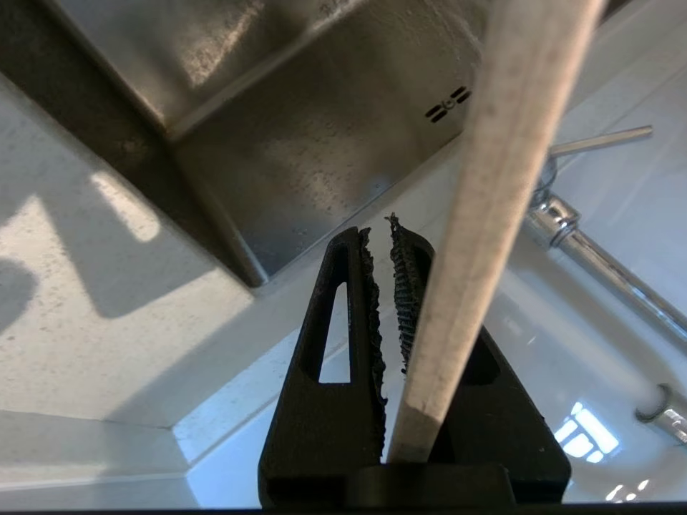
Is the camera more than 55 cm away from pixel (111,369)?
Nope
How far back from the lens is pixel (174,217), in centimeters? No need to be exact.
About 31 cm
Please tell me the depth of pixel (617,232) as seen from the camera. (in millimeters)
About 460 mm
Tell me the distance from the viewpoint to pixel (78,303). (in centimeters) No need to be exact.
About 26 cm
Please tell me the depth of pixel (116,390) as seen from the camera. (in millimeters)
About 350 mm
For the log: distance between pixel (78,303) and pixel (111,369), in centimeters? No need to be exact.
About 8 cm
